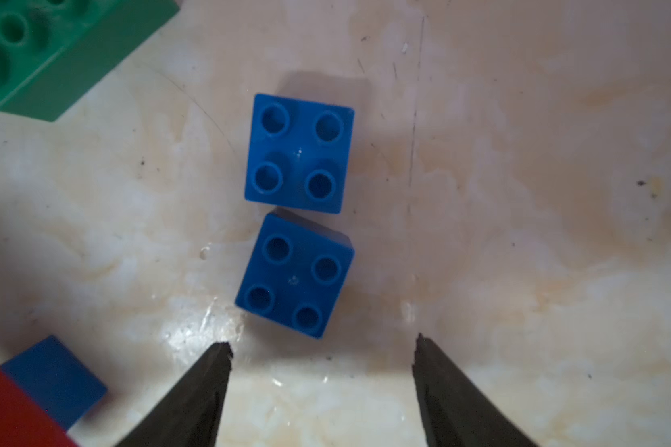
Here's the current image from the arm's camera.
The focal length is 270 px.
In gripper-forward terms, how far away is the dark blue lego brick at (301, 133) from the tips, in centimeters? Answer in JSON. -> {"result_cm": 2.5}
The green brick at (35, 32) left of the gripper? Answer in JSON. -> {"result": true}
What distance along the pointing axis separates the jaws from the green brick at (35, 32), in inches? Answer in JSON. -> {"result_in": 1.2}
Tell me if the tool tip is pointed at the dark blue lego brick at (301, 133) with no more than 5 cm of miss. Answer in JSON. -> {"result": false}
